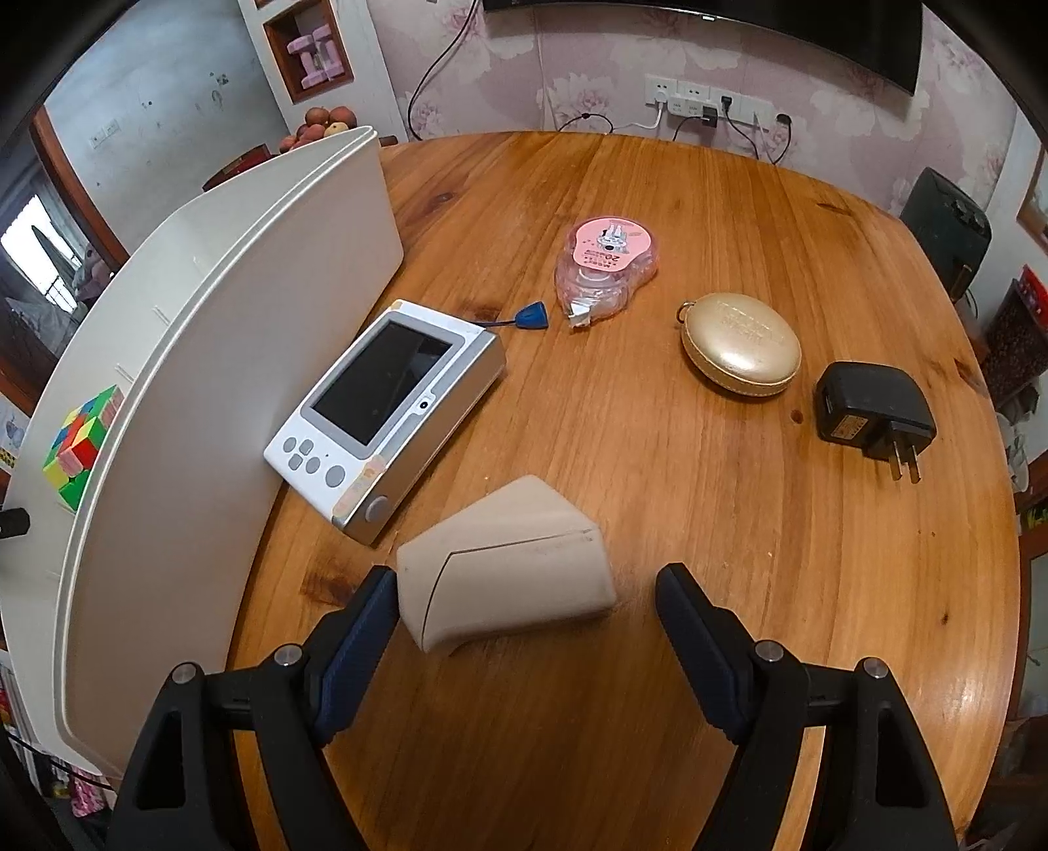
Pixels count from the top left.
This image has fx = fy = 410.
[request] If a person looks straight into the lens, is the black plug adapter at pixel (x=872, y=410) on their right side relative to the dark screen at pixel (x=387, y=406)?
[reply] no
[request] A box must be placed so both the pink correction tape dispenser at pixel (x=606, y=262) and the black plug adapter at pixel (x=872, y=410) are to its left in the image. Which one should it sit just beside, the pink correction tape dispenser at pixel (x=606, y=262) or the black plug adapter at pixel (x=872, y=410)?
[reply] the black plug adapter
